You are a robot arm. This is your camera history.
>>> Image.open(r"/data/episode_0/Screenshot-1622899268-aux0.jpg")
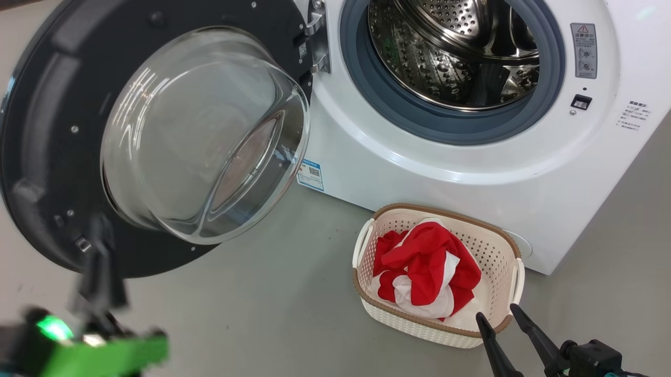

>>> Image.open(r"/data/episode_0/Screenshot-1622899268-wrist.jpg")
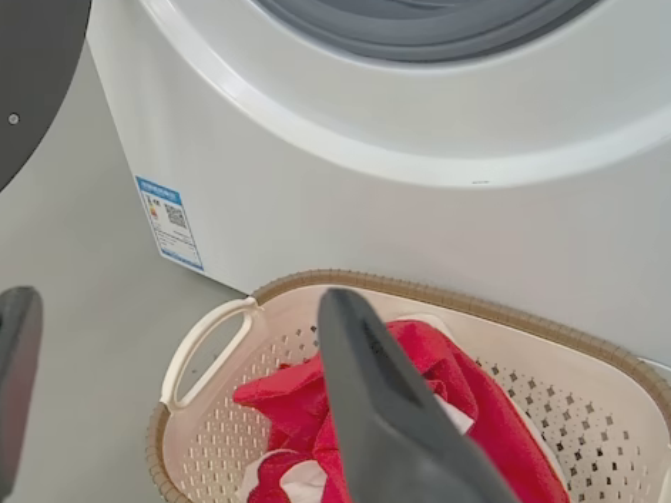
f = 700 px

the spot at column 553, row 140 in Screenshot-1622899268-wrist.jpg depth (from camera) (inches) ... 16.8
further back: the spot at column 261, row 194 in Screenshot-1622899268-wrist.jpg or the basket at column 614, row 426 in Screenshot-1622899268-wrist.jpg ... spot at column 261, row 194 in Screenshot-1622899268-wrist.jpg
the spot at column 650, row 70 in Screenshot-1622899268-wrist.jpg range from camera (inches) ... 14.7
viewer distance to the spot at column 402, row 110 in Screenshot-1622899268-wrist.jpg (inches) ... 18.6
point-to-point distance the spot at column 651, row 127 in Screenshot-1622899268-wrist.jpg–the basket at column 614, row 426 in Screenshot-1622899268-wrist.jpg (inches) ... 7.5
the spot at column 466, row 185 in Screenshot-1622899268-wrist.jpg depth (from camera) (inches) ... 18.1
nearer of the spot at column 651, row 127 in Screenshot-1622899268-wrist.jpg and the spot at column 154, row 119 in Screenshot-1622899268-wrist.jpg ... spot at column 651, row 127 in Screenshot-1622899268-wrist.jpg
